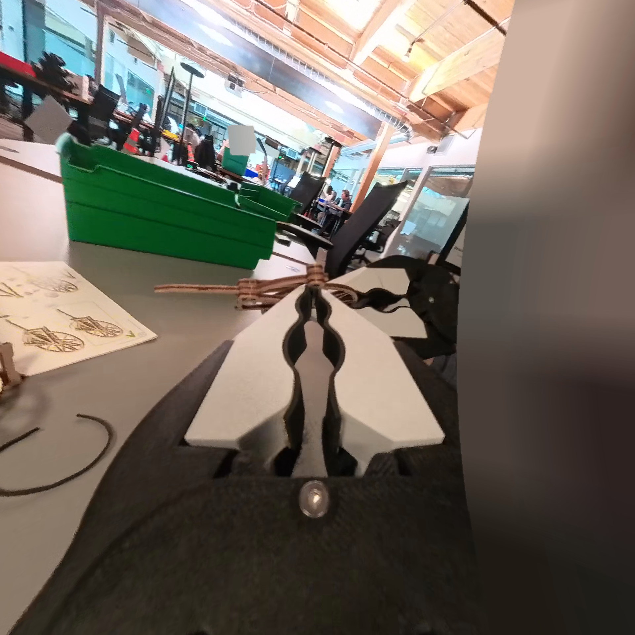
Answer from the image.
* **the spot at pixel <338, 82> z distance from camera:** 4693 mm.
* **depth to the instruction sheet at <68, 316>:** 229 mm.
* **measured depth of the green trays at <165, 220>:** 381 mm.
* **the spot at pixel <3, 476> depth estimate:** 127 mm.
